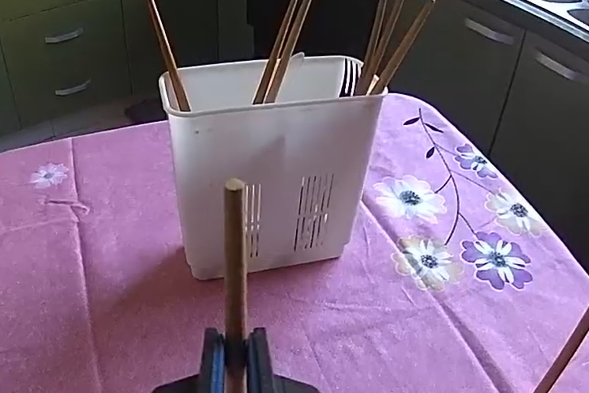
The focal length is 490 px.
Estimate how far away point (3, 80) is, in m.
1.591
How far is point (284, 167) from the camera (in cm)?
32.0
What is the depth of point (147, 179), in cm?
48.7
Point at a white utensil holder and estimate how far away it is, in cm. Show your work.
Location: (300, 150)
Edges: (175, 177), (371, 146)
Apparent size = √((371 - 175)² + (177 - 146)²) = 198 px
Real size ≈ 13.5 cm
Depth = focal length · real size / apparent size = 490 · 13.5 / 198 = 33.4 cm
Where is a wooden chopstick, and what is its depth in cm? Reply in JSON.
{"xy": [384, 83], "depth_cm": 29.8}
